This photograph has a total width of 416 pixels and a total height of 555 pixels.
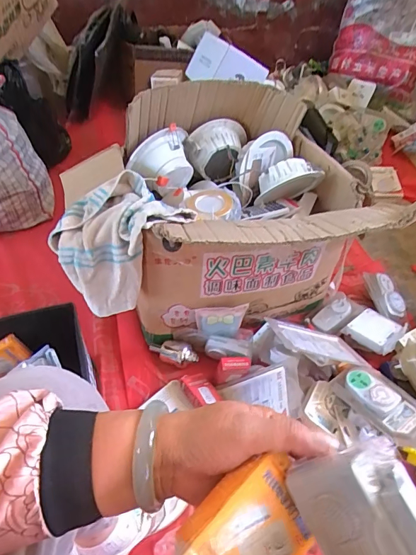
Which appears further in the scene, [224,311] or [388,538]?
[224,311]

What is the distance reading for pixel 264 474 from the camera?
0.27m

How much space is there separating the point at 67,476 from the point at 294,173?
2.534ft

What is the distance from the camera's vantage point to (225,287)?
84.9 centimetres

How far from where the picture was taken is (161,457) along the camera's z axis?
0.925ft

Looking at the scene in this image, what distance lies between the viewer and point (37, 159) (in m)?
1.30

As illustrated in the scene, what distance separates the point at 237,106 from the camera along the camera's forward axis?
0.94 metres

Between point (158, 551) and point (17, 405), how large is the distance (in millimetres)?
509

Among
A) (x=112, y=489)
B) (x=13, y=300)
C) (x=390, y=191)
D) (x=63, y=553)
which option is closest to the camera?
(x=112, y=489)

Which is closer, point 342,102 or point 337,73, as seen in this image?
point 342,102

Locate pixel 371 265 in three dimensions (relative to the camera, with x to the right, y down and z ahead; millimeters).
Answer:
(487, -37, 1227)

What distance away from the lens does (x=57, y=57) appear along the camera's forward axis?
6.052ft

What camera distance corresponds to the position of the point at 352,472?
0.23 metres

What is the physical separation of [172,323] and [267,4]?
1.50 metres

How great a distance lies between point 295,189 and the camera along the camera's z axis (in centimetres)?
98.4

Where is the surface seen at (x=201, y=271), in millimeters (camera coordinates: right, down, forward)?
(-12, -12, 805)

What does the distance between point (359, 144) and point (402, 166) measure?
0.30 meters

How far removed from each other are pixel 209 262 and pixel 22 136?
2.667 feet

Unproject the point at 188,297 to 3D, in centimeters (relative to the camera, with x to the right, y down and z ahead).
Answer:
(-4.1, 4.2, 85.5)

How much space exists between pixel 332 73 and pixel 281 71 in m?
0.28

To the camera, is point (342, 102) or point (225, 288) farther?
point (342, 102)

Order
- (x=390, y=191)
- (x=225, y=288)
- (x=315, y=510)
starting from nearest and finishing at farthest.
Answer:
(x=315, y=510)
(x=225, y=288)
(x=390, y=191)

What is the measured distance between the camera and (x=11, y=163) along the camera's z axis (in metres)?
1.13
